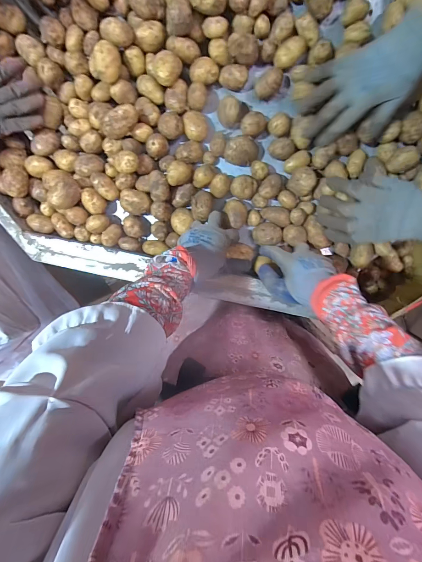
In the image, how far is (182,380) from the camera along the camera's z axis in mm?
367

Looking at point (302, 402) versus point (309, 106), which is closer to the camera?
point (302, 402)

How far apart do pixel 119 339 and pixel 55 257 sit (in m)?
0.33

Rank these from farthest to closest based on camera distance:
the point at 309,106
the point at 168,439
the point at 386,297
the point at 386,297 > the point at 309,106 > the point at 168,439

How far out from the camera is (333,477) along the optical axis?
175 mm

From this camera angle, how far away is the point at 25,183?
534mm

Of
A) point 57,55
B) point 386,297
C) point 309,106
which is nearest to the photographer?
point 309,106

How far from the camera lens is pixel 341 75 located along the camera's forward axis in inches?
16.67

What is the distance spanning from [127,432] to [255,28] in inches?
23.01

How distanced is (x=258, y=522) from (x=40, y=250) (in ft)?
1.79

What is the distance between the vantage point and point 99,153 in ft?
1.74

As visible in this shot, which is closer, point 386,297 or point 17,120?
point 17,120

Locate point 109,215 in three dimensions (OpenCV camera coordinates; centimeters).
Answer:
(-19.5, -12.6, 56.0)

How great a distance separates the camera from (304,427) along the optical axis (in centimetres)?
20.5

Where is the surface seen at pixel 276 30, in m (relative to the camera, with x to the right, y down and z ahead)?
(0.104, -0.398, 0.464)

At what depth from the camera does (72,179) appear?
20.51 inches

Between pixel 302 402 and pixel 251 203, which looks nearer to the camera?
pixel 302 402

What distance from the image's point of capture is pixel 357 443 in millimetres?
204

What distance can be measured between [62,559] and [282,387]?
0.19 metres

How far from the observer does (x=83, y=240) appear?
0.55 meters

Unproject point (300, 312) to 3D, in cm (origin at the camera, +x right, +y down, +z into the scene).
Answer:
(15.5, 5.4, 50.5)

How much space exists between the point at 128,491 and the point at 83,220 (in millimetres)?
469

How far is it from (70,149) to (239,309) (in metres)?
0.42
